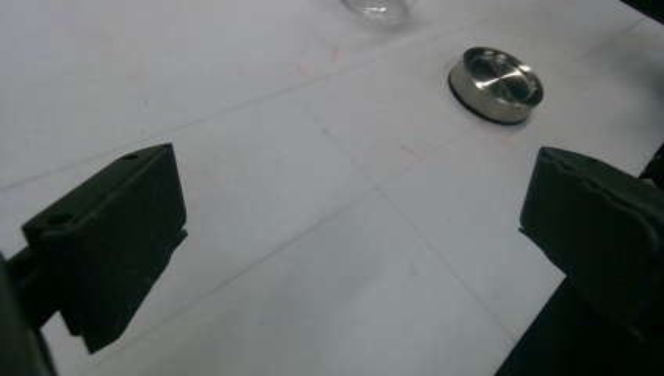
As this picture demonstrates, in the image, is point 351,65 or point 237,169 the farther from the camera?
point 351,65

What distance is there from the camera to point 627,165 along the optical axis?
27.8 centimetres

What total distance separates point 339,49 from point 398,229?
0.522 ft

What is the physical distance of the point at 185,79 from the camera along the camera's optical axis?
8.46 inches

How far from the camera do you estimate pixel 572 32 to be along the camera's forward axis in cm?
39.6

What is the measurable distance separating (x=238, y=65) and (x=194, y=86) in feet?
0.120

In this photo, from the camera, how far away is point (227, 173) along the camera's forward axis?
184 millimetres

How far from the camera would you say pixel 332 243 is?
176mm

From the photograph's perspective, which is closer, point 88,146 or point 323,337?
point 323,337

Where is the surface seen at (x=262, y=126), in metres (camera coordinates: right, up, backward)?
(-0.043, 0.038, -0.208)

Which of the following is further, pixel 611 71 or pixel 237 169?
pixel 611 71

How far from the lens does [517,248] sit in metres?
0.203

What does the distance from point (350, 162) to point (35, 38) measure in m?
0.203

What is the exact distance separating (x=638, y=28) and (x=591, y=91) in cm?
22.1

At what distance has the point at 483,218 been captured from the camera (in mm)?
209

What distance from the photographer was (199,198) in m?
0.172

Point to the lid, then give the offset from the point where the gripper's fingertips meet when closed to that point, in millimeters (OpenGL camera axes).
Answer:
[495,86], offset (121, 73, -152)

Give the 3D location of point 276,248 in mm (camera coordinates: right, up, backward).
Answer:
(-27, -29, -167)
